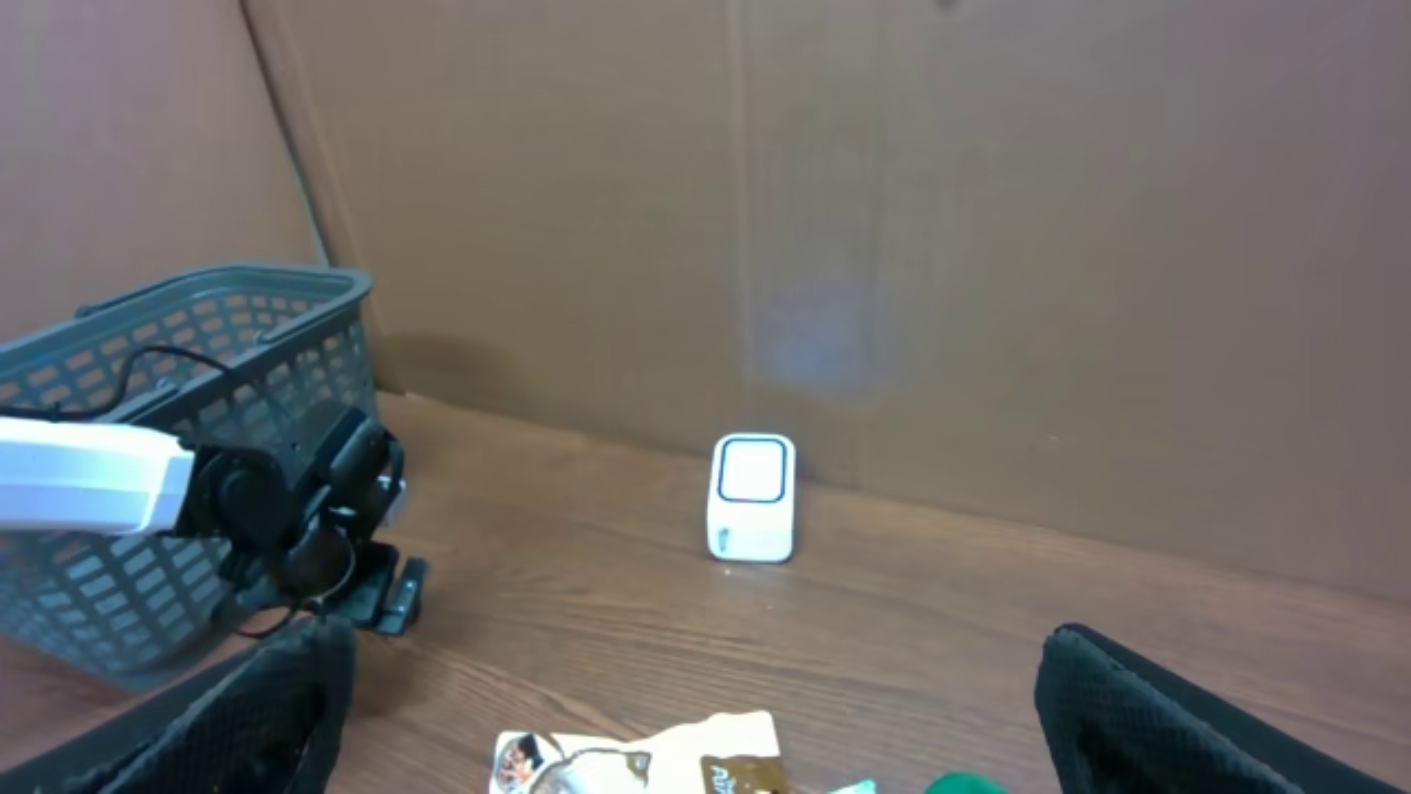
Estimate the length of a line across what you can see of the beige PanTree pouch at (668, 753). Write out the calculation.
True span ≈ 22.1 cm
Edge pixels: (497, 753), (779, 753)
Apparent span = 779 - 497 = 282 px
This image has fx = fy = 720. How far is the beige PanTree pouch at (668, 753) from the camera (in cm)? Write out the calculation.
Depth = focal length · true span / apparent span = 720 · 22.1 / 282 = 56.4 cm
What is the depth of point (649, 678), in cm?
65.1
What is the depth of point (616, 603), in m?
0.74
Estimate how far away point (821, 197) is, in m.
0.72
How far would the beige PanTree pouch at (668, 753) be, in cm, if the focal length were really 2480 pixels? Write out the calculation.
Depth = focal length · true span / apparent span = 2480 · 22.1 / 282 = 194.4 cm
